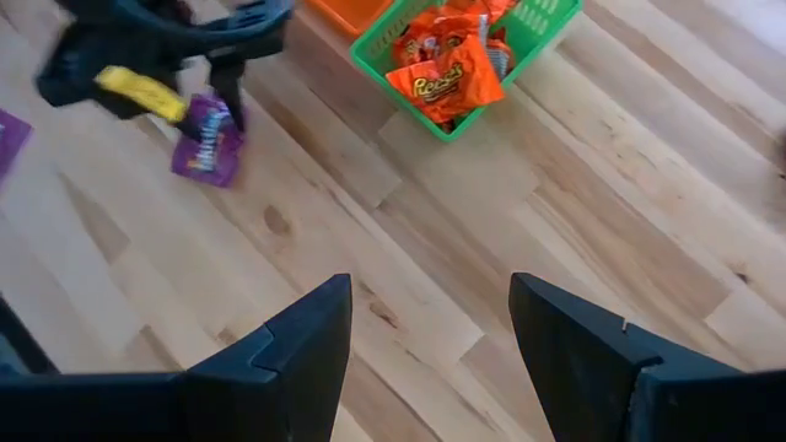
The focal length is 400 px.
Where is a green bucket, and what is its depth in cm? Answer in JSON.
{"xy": [533, 23], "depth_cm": 35.0}
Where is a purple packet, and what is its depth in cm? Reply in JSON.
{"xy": [205, 161], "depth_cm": 37.5}
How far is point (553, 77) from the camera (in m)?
0.355
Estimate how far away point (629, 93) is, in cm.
34.6
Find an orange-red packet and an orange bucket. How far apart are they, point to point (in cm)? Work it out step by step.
Orange-red packet: at (448, 85), depth ≈ 30.7 cm
Orange bucket: at (350, 20), depth ≈ 38.3 cm
Gap in the image plane ≈ 12.4 cm
Depth gap = 38.3 - 30.7 = 7.6 cm
Straight-line distance = √(gap in the image plane² + depth gap²) = √(12.4² + 7.6²) = 14.5 cm
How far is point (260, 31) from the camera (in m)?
0.274
